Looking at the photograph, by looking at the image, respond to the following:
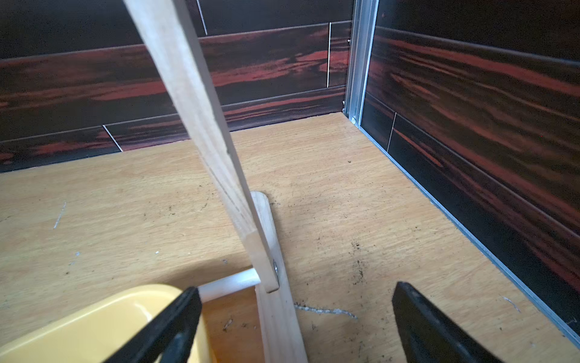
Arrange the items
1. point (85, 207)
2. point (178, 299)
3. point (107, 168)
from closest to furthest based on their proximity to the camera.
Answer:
point (178, 299)
point (85, 207)
point (107, 168)

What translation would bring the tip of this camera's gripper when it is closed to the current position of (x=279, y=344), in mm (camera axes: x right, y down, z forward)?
(-11, 62, 54)

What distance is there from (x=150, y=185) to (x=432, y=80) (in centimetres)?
44.1

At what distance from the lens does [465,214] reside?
10.90 inches

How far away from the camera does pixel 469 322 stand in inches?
6.30

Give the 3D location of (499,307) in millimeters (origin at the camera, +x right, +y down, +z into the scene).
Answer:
(169, 98, 167)

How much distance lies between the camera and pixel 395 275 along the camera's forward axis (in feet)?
0.623

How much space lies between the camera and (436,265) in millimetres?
195

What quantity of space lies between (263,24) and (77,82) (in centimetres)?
32.8

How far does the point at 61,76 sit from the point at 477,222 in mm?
658

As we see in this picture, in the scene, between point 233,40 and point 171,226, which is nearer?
point 171,226

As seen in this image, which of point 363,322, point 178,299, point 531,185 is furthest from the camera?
point 531,185

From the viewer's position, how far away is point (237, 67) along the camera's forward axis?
0.382 m

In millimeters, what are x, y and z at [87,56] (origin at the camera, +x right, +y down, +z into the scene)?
(-331, -184, 324)

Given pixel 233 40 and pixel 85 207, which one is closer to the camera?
pixel 85 207

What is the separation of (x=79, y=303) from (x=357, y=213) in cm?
29.3

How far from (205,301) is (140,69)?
376 mm

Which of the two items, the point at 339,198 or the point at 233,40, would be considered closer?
the point at 339,198

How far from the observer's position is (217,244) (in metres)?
0.226

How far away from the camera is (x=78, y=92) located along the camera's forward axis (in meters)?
0.350

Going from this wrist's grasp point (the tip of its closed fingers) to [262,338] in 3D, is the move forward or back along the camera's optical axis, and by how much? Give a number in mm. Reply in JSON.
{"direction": "forward", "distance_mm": 65}

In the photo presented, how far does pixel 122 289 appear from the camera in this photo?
7.73 inches

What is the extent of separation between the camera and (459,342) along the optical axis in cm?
5.7

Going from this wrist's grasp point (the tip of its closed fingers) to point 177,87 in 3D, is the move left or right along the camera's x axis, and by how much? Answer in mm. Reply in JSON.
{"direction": "left", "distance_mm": 40}

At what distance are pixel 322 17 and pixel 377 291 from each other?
1.351 ft

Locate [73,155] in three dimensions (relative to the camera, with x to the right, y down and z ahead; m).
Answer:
(-0.448, -0.045, 0.413)

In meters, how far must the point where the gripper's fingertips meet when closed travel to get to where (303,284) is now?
0.102
